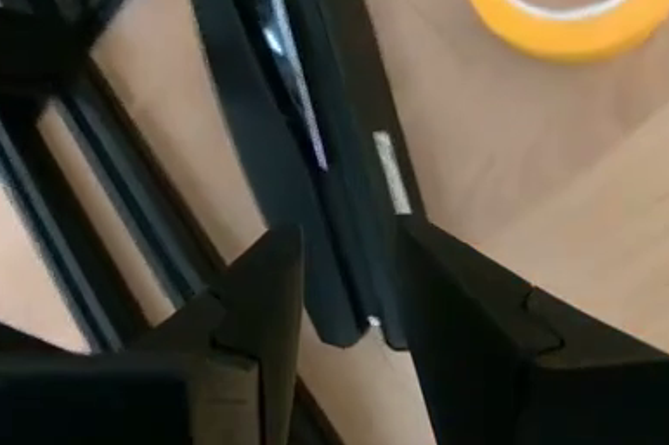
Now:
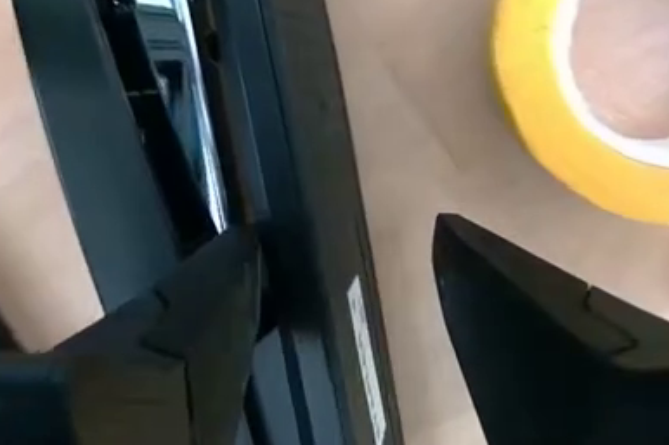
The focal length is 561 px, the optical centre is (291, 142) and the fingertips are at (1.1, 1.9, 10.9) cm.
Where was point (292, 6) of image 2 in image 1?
out of view
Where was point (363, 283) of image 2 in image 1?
[391, 136]
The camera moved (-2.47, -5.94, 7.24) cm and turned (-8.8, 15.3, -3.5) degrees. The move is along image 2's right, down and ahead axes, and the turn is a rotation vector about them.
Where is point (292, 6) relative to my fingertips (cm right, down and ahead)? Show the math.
In image 1: out of view, so can't triangulate
Estimated depth ~ 9.9 cm
Right of the camera = (x - centre x) * depth / focal length = (292 - 291) * 9.9 / 561 = 0.0 cm
Down from the camera = (y - centre y) * depth / focal length = (6 - 142) * 9.9 / 561 = -2.4 cm
Offset = (right, down, depth) - fingertips = (0.0, -2.4, 9.9) - (1.1, 1.9, 10.9) = (-1.1, -4.3, -1.0) cm
Would the fingertips close on that exact spot? no
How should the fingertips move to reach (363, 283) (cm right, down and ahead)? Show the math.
In image 1: (391, 136)
Lens distortion: small
Without the rotation = (391, 136) rotated by (8.8, -15.3, 3.5) degrees = (243, 51)
Disparity in y = 51 - 283 = -232 px
Pixels from centre = 51 - 142 = -91 px
Depth = (focal length * move down - pixels from centre * move ahead) / disparity = (561 * (-5.94) - (-91) * 7.24) / (-232) = (-3332.34 - (-658.84)) / (-232) = -2673.5 / (-232) = 11.5 cm
Right of the camera = (x - centre x) * depth / focal length = (363 - 291) * 11.5 / 561 = 1.5 cm
Down from the camera = (y - centre y) * depth / focal length = (283 - 142) * 11.5 / 561 = 2.9 cm
Offset = (right, down, depth) - fingertips = (1.5, 2.9, 11.5) - (1.1, 1.9, 10.9) = (0.4, 1.0, 0.6) cm
Would the fingertips close on that exact spot? maybe
